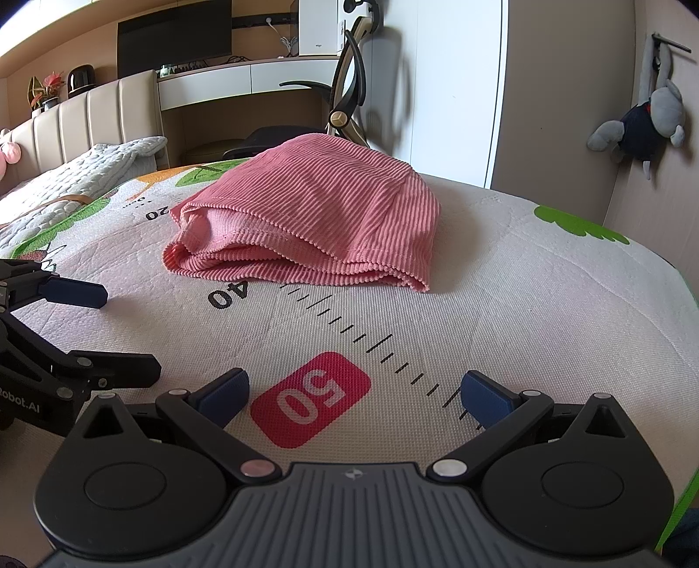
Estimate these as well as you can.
Point (408, 23) has a depth from the camera of 738 millimetres.
By my estimate, point (130, 131) is 1111 millimetres from the camera.
The distance separating point (270, 255) and point (204, 274) is roughly 54 millimetres.
